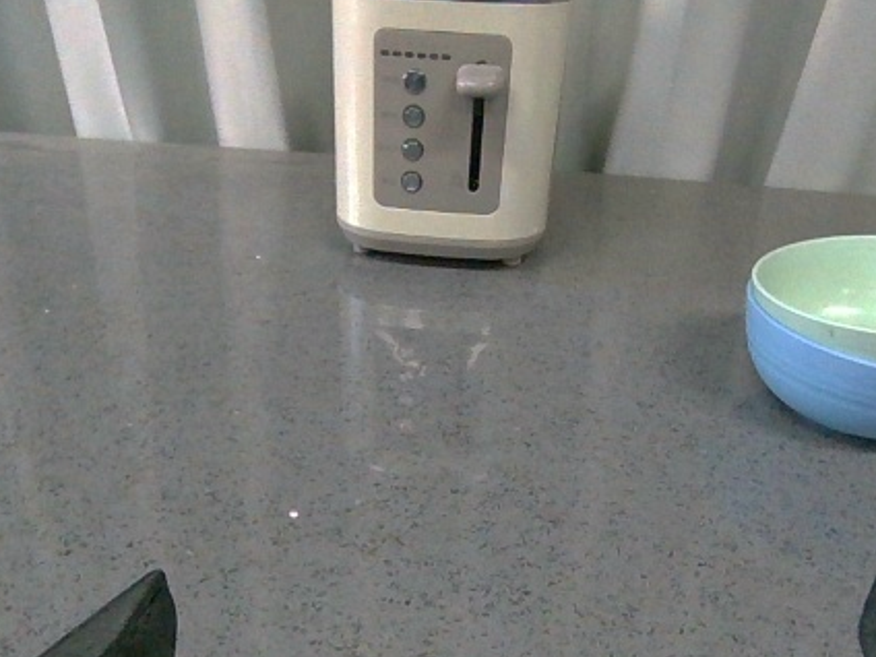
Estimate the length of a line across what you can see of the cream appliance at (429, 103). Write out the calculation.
Actual size ≈ 14.2 cm
Opposite edges: (334, 98), (557, 112)
Size in the image = √((557 − 334)² + (112 − 98)²) = 223 px
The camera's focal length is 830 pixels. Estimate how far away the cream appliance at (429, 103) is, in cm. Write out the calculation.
Distance from the camera = focal length × actual size ÷ size in the image = 830 × 14.2 ÷ 223 = 52.9 cm
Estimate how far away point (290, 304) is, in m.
0.521
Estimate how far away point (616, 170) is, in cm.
79.4
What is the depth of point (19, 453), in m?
0.375
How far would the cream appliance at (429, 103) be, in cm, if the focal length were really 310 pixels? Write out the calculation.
Distance from the camera = focal length × actual size ÷ size in the image = 310 × 14.2 ÷ 223 = 19.7 cm
